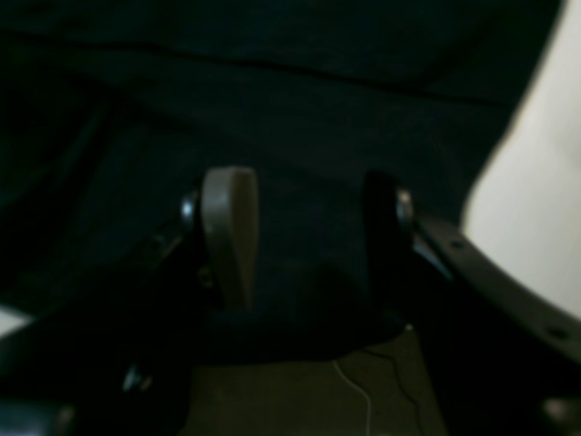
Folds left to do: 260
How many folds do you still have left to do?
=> There are 260 folds left to do.
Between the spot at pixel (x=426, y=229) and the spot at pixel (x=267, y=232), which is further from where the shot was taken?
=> the spot at pixel (x=267, y=232)
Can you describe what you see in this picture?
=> Two dark gripper fingers reach toward a large piece of dark fabric, with a pale area to the right and thin cord-like lines near the bottom.
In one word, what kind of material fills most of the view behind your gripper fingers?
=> Fabric
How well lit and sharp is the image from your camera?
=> The image is dim and rather blurry, with much of it in deep shadow.
